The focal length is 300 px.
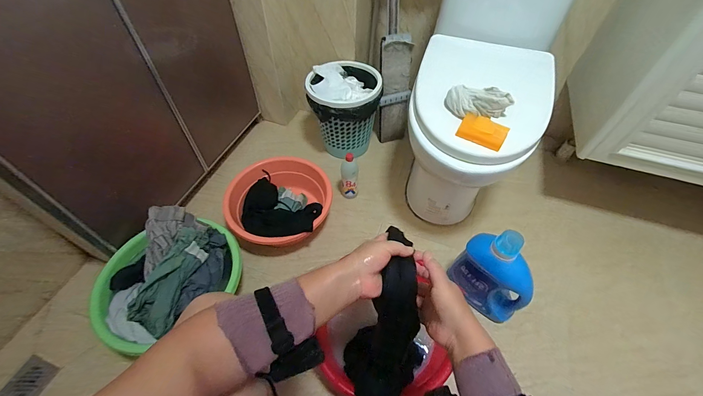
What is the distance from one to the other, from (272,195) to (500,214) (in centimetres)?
79.1

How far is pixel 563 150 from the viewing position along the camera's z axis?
1.166 meters

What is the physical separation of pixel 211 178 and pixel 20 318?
63.9 centimetres

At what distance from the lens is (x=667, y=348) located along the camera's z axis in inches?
31.09

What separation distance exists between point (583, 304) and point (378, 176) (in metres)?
0.736

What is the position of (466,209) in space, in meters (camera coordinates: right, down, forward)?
(0.392, 0.038, 1.018)

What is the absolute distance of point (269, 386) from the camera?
45.5cm

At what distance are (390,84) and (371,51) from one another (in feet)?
0.792

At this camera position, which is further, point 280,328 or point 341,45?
point 341,45

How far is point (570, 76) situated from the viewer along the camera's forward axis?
1.039 meters

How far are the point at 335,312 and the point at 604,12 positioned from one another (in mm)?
1190

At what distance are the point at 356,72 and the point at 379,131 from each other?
24.1 cm

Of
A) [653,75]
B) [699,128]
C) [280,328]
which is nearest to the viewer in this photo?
[280,328]

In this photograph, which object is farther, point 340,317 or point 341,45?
point 341,45

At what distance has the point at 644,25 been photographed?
2.325 ft

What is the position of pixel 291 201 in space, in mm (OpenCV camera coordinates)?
(-201, 13, 1006)

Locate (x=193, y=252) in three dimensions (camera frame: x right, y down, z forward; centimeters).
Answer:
(-42.3, 14.6, 80.1)

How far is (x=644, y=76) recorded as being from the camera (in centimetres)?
66.8

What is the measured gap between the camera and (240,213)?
3.149ft

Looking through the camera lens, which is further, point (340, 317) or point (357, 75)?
point (357, 75)

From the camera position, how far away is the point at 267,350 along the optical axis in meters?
0.351

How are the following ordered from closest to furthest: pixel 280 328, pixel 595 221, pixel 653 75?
1. pixel 280 328
2. pixel 653 75
3. pixel 595 221

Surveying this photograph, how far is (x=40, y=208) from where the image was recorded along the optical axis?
2.618ft
